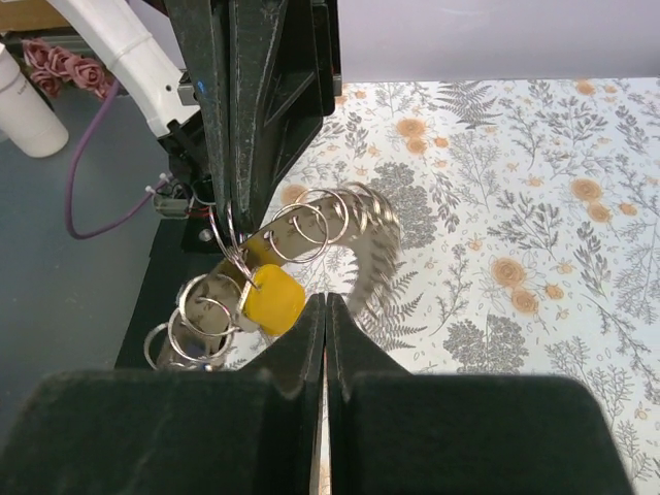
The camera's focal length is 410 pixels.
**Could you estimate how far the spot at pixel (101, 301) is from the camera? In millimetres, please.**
Its depth is about 517 mm.

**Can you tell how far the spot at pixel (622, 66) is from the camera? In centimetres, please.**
It's roughly 71.5 cm from the lens.

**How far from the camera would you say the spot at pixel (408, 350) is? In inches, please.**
17.8 in or so.

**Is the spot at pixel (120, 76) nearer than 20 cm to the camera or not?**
no

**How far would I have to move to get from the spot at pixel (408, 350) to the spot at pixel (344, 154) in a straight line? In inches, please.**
They're about 12.4 in apart.

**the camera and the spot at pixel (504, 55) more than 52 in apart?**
no

